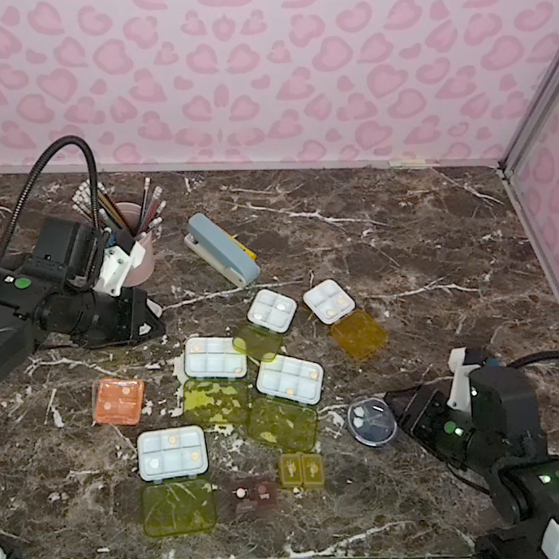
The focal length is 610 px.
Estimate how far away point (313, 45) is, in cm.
106.9
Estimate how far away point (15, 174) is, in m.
1.235
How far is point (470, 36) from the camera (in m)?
1.054
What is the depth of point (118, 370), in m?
0.953
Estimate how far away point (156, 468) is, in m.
0.852
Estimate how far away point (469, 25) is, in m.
1.037
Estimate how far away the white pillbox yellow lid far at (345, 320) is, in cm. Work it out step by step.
Physical span ≈ 15.3 cm
Opposite edges: (311, 286), (379, 353)
Span in the image = sqrt((379 - 311)^2 + (353 - 286)^2) = 95 px
Distance from the camera = focal length * physical span / span in the image = 610 * 15.3 / 95 = 98.2 cm
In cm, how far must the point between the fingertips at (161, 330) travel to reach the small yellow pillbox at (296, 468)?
27.0
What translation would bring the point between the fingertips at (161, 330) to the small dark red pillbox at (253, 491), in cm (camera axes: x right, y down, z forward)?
12.6, 23.0, 3.3
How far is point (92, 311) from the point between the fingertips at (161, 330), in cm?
14.4
